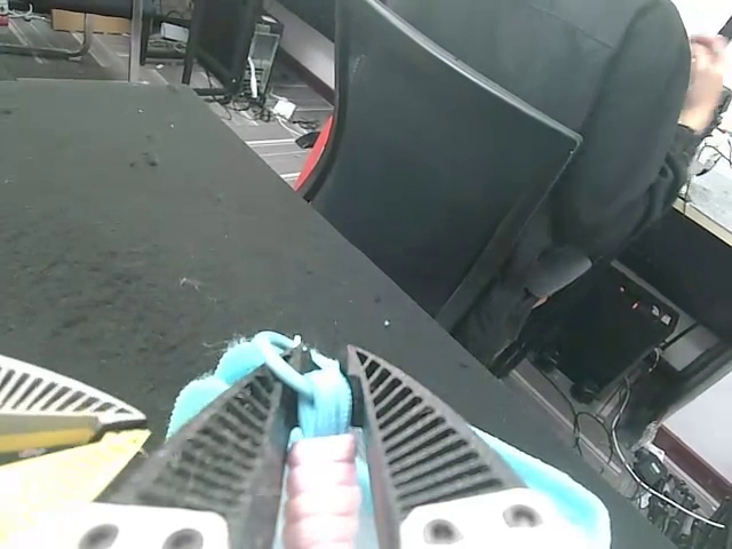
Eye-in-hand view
Looking at this photo, what's the depth of the spot at (629, 462)? Report lengths in inches. Roughly is fine.
Somewhere near 59 inches.

Looking at this photo, what's the depth of the spot at (323, 341)? Report lengths in inches. Roughly is fine.
Somewhere near 18 inches.

Looking at this photo, what's the depth of the spot at (309, 339)? Report lengths in inches. Roughly is fine.
Somewhere near 17 inches.

Looking at this photo, what's the depth of the spot at (41, 74)? Report lengths in inches. Roughly is fine.
Somewhere near 72 inches.

Looking at this photo, what's the depth of the spot at (136, 269)? Report lengths in inches. Roughly is fine.
Somewhere near 17 inches.

Looking at this photo, what's the depth of the spot at (119, 76)? Report lengths in inches. Roughly is fine.
Somewhere near 80 inches.

